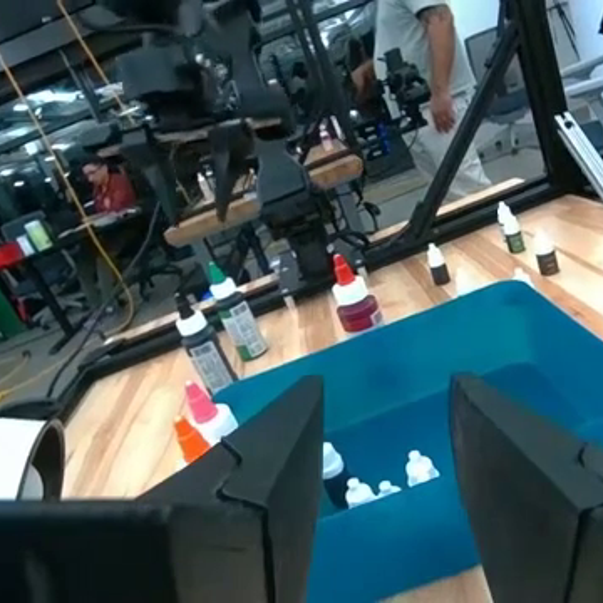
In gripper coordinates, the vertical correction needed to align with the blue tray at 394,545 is 14.5 cm down.
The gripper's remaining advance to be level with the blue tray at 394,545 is 11.3 cm.
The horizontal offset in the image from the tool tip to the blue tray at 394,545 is 1.6 cm right.
